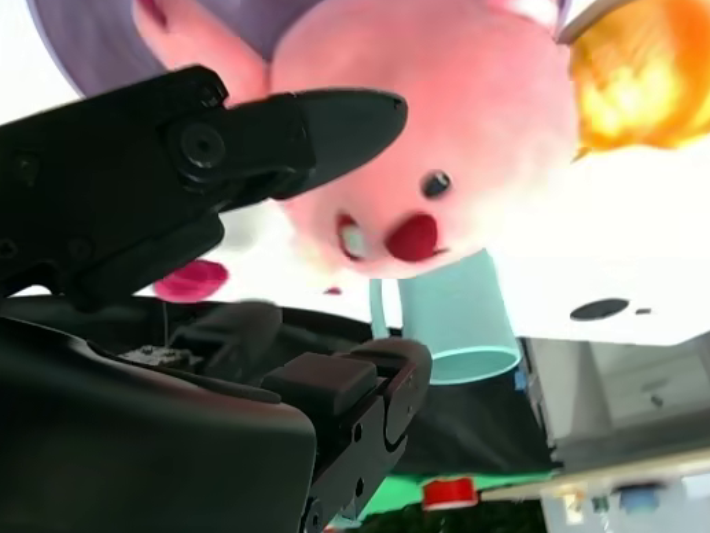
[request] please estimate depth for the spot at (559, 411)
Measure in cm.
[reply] 194.6 cm
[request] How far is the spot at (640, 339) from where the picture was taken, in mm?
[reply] 656 mm
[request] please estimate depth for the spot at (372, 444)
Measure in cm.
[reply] 11.7 cm
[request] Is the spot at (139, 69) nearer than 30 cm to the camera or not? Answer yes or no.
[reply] yes
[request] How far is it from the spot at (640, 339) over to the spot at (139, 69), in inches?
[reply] 24.9 in
